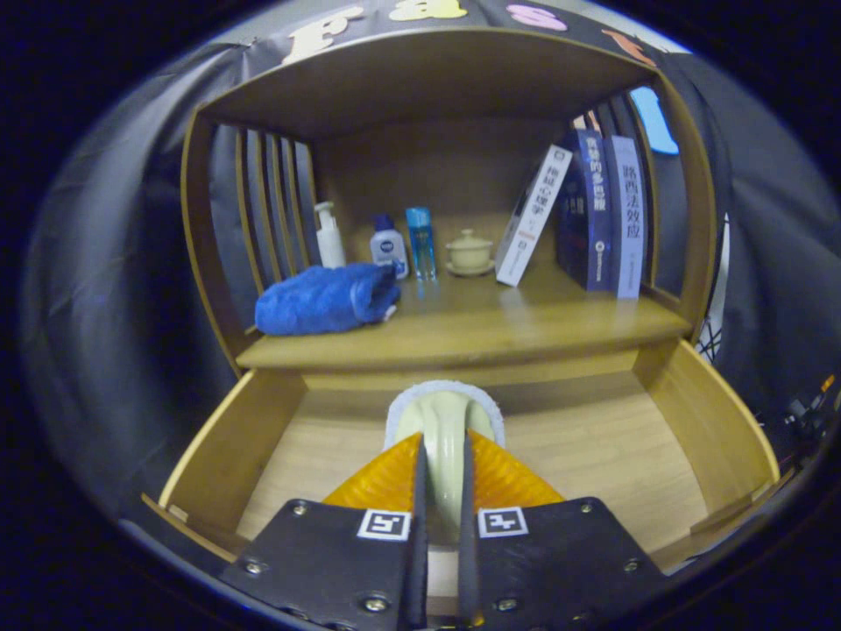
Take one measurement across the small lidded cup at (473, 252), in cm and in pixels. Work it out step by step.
Physical span ≈ 7.0 cm
Opposite edges: (448, 252), (491, 252)
Span in the image = 491 - 448 = 43 px
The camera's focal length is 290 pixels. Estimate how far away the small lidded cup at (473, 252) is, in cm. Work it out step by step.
Distance from the camera = focal length · physical span / span in the image = 290 · 7.0 / 43 = 47.2 cm
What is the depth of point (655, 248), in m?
0.290
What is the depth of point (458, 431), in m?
0.135
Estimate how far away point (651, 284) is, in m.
0.315
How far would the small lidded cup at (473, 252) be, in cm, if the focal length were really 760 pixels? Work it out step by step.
Distance from the camera = focal length · physical span / span in the image = 760 · 7.0 / 43 = 123.7 cm
